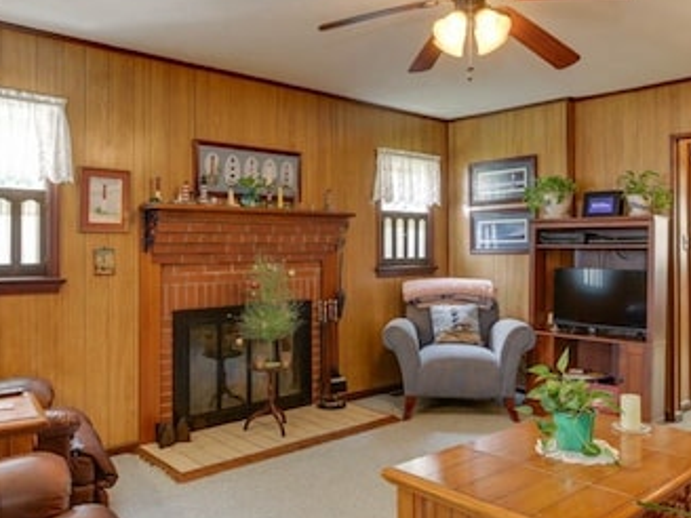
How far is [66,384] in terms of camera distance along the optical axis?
373 cm

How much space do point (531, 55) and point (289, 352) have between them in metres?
2.63

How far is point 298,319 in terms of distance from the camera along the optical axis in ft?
15.3

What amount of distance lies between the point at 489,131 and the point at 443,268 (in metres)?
1.35

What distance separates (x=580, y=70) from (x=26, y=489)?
412cm

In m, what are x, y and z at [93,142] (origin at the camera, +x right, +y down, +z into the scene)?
(-1.53, -0.71, 3.84)

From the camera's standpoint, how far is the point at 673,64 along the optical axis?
4.19m

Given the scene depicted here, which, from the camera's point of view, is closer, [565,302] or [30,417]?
[30,417]

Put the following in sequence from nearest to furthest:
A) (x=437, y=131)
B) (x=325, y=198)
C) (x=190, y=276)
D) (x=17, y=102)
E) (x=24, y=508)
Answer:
(x=24, y=508)
(x=17, y=102)
(x=190, y=276)
(x=325, y=198)
(x=437, y=131)

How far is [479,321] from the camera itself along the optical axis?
5.15 meters

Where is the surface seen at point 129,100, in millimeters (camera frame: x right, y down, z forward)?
(-1367, -1013, 3992)

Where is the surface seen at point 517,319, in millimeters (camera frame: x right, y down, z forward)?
(1483, 513, 5382)

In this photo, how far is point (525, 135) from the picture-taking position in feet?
17.8

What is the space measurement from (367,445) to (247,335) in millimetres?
1092

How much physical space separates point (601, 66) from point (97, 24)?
10.6 ft

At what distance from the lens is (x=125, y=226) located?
3.97 metres

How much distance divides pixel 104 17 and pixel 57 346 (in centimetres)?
188

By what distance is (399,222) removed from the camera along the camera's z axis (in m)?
5.66

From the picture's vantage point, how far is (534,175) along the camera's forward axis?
532 cm

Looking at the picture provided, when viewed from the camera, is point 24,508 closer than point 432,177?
Yes

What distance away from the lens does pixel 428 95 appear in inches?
199

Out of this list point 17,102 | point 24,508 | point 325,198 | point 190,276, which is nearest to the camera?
point 24,508
